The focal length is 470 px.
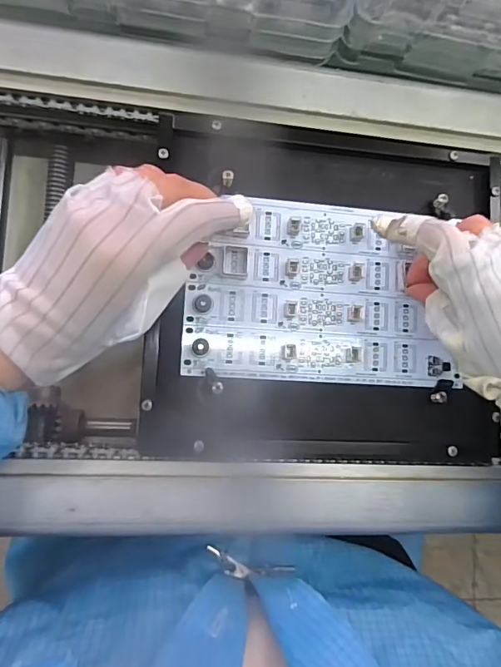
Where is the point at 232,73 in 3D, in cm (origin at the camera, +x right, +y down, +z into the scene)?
(-1.3, -18.5, 33.6)

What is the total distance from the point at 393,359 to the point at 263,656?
0.206 meters

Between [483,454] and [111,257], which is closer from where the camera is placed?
[111,257]

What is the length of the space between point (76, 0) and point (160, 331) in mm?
225

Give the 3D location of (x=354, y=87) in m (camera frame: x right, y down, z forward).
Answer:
(0.077, -0.182, 0.349)

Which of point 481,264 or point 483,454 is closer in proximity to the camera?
point 481,264

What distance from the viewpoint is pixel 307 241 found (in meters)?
0.343

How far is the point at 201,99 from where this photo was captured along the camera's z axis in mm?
335

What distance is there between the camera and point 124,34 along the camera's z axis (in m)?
0.332

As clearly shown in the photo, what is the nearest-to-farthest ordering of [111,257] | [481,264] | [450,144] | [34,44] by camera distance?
[111,257] < [481,264] < [34,44] < [450,144]

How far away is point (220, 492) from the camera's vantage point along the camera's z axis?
0.321 metres

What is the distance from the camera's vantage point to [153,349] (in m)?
0.315

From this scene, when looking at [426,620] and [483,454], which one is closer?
[426,620]

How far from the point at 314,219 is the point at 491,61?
17.5 cm

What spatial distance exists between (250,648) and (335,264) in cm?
24.6

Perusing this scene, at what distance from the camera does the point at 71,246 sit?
0.231 meters

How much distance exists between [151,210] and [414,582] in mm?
303

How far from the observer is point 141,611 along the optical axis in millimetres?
266

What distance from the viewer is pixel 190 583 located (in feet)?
0.974

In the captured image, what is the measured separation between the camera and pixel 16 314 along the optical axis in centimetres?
23.9

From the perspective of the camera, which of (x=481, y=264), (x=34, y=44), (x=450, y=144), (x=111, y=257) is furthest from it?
(x=450, y=144)

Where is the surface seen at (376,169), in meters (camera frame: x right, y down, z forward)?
(0.096, -0.125, 0.359)

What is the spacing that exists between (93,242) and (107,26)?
0.198 m
